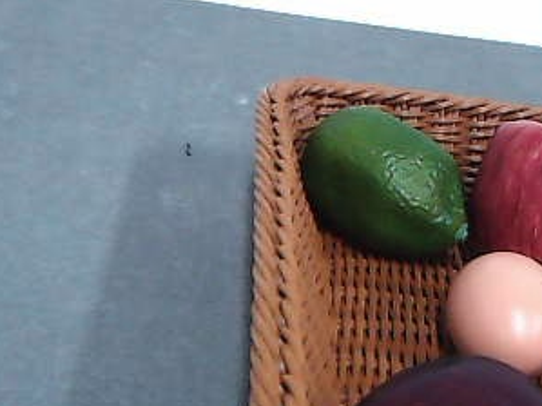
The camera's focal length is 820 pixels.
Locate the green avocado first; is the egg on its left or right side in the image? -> right
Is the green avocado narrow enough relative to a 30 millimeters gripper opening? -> no
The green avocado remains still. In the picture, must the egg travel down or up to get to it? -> up
